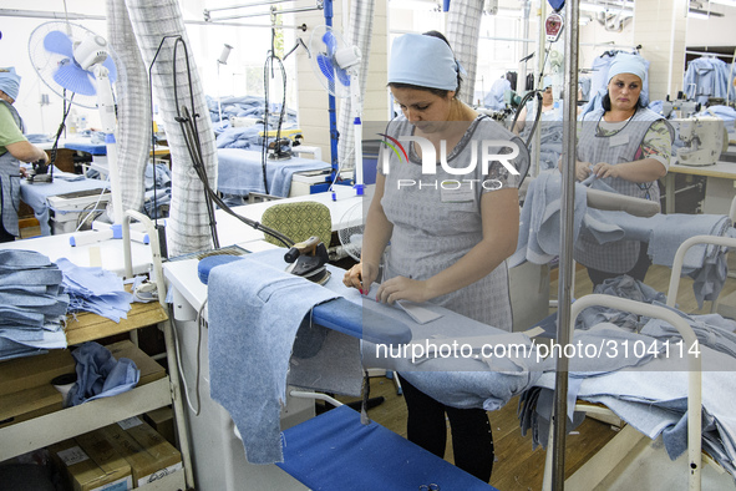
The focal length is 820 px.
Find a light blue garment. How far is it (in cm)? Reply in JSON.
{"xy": [255, 345], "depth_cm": 276.1}
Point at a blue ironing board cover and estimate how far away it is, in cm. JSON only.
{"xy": [334, 313], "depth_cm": 247.3}
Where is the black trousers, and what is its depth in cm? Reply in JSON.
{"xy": [461, 430], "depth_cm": 292.9}
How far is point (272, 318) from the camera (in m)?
2.590
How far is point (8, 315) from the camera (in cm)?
320.0
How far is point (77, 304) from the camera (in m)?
3.593
